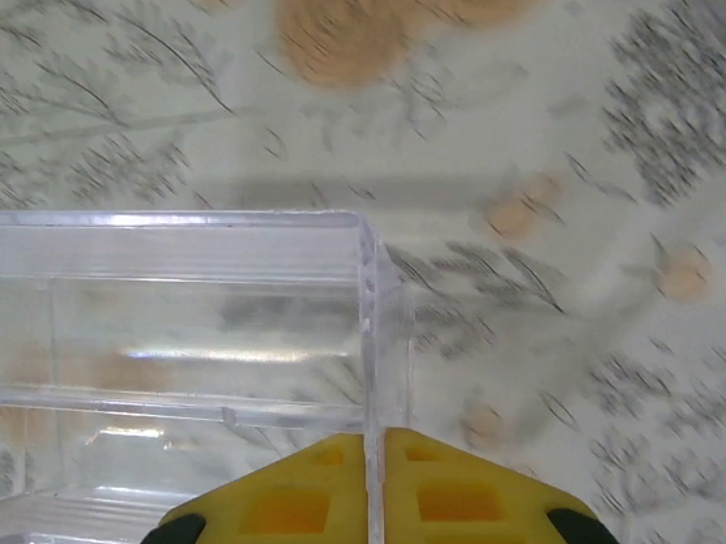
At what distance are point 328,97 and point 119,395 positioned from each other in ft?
0.411

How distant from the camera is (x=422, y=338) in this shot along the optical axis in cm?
15.3

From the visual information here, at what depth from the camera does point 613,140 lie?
0.135 m

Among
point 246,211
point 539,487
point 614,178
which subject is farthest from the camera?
point 246,211

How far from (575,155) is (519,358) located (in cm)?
5.9

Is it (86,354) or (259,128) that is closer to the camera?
(259,128)

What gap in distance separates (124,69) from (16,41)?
46mm

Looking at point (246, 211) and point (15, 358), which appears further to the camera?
point (15, 358)

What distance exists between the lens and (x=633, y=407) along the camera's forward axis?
140 millimetres

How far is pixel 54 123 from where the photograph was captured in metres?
0.177

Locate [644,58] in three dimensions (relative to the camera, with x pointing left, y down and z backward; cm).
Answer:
(-7.4, -5.6, -13.1)

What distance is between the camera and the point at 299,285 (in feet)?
0.526

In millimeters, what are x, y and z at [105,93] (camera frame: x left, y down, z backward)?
(88, -61, -171)

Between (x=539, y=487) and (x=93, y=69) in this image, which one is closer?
(x=539, y=487)

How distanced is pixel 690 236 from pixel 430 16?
0.307 feet

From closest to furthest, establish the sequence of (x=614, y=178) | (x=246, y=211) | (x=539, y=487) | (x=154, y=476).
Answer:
(x=539, y=487)
(x=614, y=178)
(x=246, y=211)
(x=154, y=476)

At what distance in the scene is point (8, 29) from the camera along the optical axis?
0.585 ft

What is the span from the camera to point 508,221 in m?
0.144

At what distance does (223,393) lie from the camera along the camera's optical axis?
0.559ft

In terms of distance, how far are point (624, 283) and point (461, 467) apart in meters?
0.089

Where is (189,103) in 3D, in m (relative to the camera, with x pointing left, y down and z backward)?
(0.056, -0.055, -0.164)

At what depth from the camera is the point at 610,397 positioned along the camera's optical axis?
5.57 inches

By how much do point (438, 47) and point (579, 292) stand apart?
8.0cm
